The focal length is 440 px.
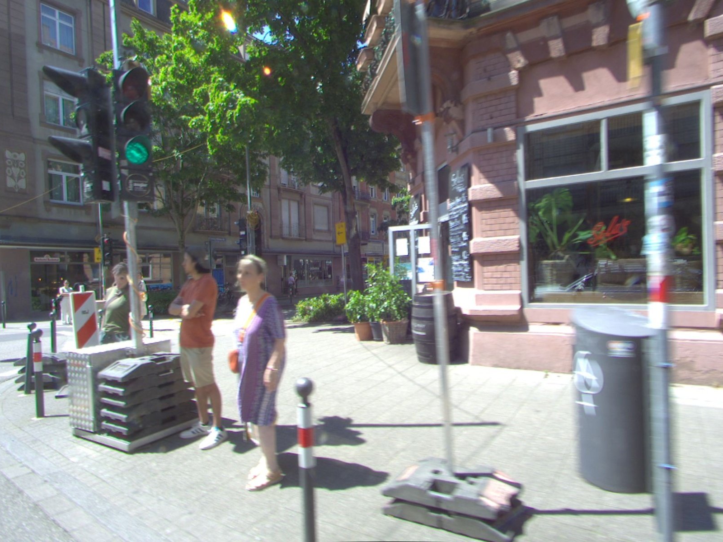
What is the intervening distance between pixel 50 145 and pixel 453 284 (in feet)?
16.4

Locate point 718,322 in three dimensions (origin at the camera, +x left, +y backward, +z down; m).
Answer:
(-3.73, -4.40, 0.51)

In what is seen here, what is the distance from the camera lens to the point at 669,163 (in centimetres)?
871

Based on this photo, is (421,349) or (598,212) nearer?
(421,349)

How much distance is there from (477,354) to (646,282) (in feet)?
7.28

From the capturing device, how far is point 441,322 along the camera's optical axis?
621cm

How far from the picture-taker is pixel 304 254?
34729 mm

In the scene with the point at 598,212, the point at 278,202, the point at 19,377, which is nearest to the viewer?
the point at 19,377

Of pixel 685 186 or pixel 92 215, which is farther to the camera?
pixel 92 215

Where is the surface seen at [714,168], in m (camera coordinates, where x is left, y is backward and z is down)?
(-3.74, -4.50, -1.04)

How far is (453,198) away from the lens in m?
6.40

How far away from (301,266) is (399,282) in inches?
1100

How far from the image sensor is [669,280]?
4744 mm

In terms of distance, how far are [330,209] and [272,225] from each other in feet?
22.8

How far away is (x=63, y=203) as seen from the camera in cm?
2220

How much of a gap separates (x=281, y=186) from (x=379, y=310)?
2709 cm

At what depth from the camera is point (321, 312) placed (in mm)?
14821

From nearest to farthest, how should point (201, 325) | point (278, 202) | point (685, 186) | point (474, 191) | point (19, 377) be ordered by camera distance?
point (201, 325) < point (685, 186) < point (474, 191) < point (19, 377) < point (278, 202)

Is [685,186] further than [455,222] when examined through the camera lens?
No

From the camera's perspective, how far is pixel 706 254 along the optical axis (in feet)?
15.0

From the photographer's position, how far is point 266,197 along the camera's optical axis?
32661mm

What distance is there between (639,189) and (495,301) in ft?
17.5

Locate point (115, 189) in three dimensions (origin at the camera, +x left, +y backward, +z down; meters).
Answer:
(2.20, -4.16, -0.70)
